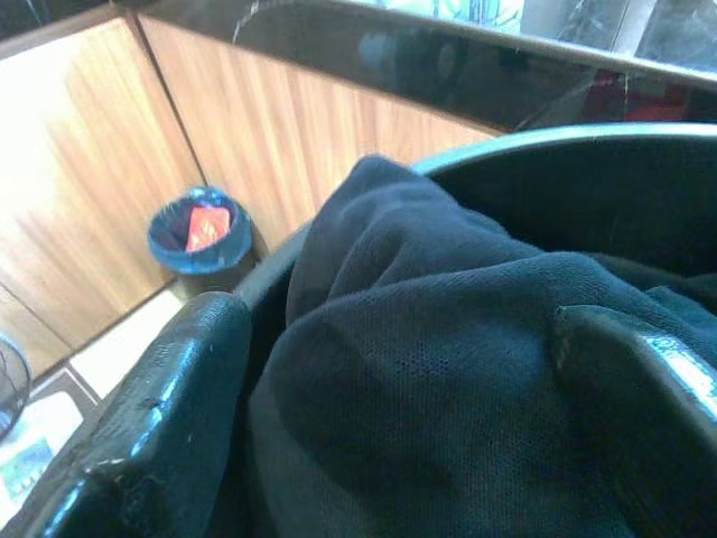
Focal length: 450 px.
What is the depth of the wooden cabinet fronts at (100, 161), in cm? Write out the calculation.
True size ~ 69.8 cm
Edge pixels: (100, 22), (100, 332)
Size in pixels = 332 - 22 = 310 px
Depth = focal length * true size / size in pixels = 450 * 69.8 / 310 = 101.3 cm
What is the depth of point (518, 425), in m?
0.088
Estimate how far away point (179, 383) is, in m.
0.066
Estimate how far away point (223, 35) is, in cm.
69.6
